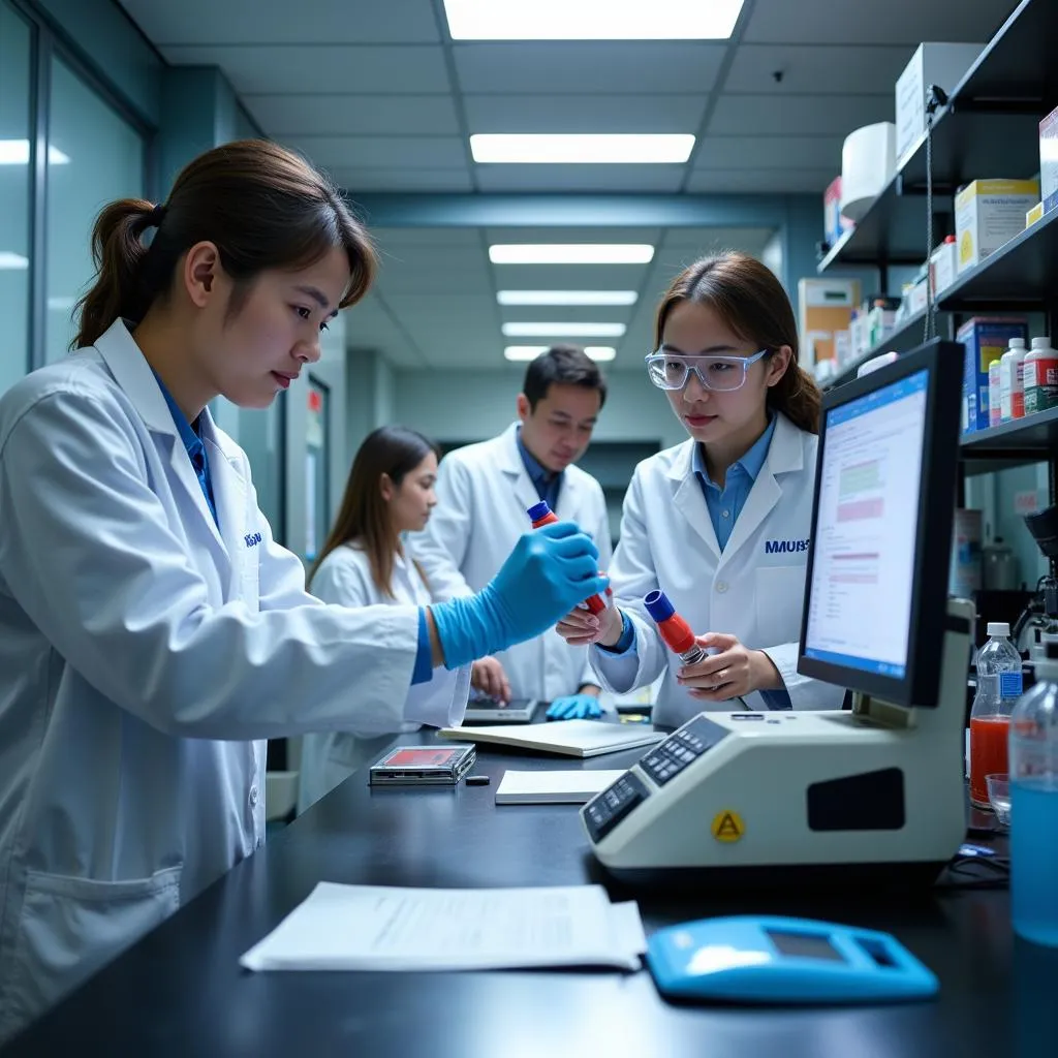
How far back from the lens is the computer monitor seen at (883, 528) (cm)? 118 centimetres
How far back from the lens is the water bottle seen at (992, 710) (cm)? 149 centimetres
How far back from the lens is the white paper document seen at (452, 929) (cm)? 107 centimetres
